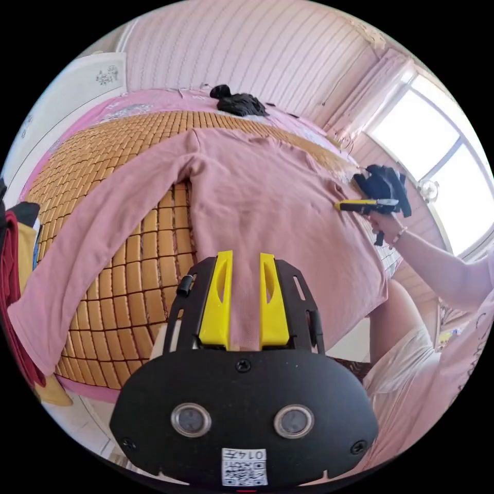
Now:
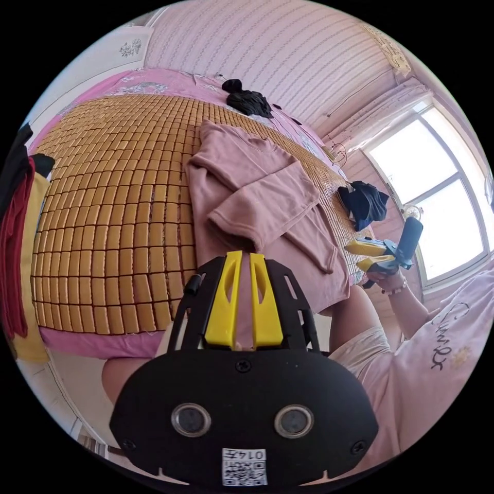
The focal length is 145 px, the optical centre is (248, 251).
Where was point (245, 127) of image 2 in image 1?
[242, 129]
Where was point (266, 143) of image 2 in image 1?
[269, 141]
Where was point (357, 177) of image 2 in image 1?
[368, 161]
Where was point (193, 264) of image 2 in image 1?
hidden
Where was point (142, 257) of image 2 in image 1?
[141, 298]
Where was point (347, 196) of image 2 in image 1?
[364, 182]
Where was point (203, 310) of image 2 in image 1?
on the gripper
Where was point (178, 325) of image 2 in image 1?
on the gripper
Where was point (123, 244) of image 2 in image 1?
[119, 284]
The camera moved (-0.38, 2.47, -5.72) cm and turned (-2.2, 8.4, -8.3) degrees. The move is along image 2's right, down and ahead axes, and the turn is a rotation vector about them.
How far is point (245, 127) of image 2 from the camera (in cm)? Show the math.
Match in image 1: (242, 129)
Lens distortion: too large to triangulate
Depth ≈ 53.0 cm
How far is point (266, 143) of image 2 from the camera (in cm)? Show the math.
Match in image 1: (269, 141)
Lens distortion: too large to triangulate
Depth ≈ 47.4 cm
